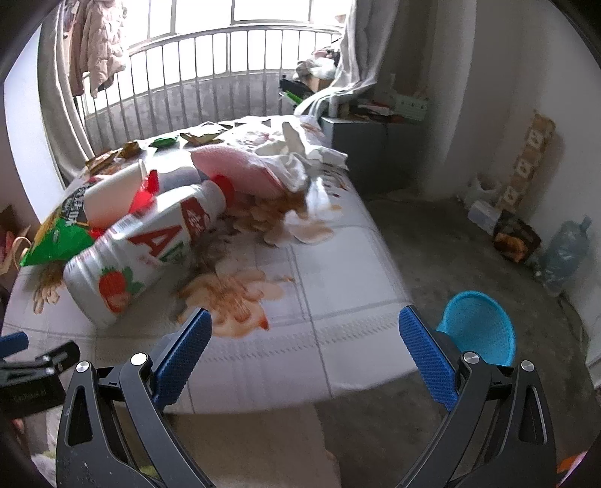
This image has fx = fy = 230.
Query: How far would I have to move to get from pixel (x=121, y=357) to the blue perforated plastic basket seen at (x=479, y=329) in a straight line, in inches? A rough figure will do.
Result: 31
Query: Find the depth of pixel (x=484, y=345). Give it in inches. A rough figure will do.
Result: 19
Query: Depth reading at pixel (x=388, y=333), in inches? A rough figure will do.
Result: 6
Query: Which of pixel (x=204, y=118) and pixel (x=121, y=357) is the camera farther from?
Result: pixel (x=204, y=118)
